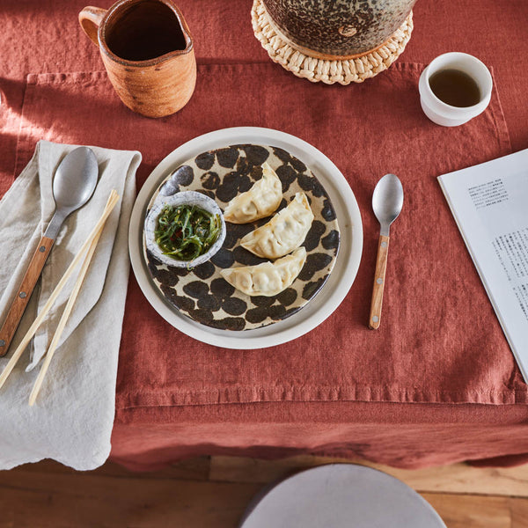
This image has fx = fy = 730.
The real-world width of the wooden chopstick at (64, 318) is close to 0.005 metres.
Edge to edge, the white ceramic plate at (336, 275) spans 0.248 metres.
